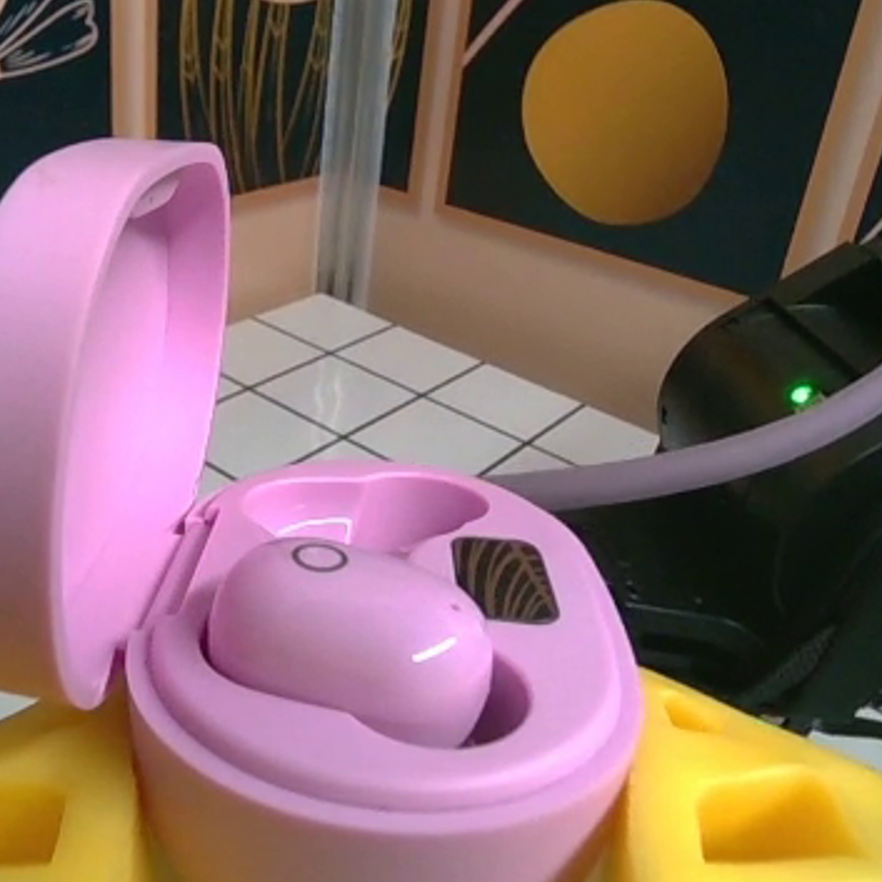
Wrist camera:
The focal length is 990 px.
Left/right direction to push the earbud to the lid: left.
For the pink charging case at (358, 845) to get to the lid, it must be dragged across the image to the left.
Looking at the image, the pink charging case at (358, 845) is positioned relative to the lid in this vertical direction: down.
